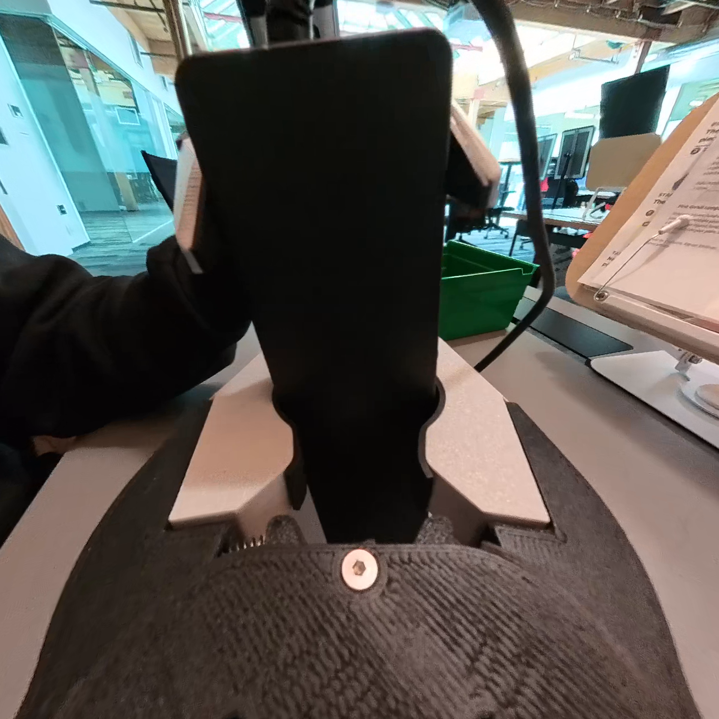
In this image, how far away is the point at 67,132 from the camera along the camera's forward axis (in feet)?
12.91

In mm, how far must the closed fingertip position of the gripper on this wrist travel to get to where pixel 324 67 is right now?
108

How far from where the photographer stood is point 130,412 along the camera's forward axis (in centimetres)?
30.1

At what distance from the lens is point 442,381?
9.9 centimetres

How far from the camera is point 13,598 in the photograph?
17.6cm

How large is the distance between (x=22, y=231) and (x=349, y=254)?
493.7 centimetres

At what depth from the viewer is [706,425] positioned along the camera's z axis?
0.30 metres

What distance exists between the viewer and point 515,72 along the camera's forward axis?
0.218 feet

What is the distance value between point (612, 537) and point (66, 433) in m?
0.38

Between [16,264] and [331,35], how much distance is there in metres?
0.31

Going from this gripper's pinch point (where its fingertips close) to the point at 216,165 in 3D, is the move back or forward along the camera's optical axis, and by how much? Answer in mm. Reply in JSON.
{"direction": "back", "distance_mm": 95}

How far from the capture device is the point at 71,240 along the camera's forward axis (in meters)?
3.97

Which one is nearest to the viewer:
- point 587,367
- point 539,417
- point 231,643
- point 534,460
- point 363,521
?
point 231,643

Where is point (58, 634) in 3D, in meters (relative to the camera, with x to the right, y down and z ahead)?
(-0.046, 0.042, 0.046)

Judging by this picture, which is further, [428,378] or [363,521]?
[363,521]

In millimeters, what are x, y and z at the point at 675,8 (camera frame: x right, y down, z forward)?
(4807, -5336, 4585)

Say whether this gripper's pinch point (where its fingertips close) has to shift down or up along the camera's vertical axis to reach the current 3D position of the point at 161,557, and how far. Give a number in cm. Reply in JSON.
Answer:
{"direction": "down", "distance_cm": 5.0}

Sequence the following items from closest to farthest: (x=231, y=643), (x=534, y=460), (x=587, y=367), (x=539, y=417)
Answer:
(x=231, y=643), (x=534, y=460), (x=539, y=417), (x=587, y=367)

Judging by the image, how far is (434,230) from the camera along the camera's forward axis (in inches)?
2.58

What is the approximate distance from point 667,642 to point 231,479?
0.262 feet

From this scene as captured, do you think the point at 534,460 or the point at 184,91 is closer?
the point at 184,91

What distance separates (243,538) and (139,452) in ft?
0.88

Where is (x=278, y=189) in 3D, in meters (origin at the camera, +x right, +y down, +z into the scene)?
(-0.016, -0.034, 0.060)

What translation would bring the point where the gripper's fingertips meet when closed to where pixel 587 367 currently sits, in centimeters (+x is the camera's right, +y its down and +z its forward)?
(30.1, 2.5, 24.5)

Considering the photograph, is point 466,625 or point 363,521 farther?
point 363,521

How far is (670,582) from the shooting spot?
0.19 m

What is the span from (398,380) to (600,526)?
5.2cm
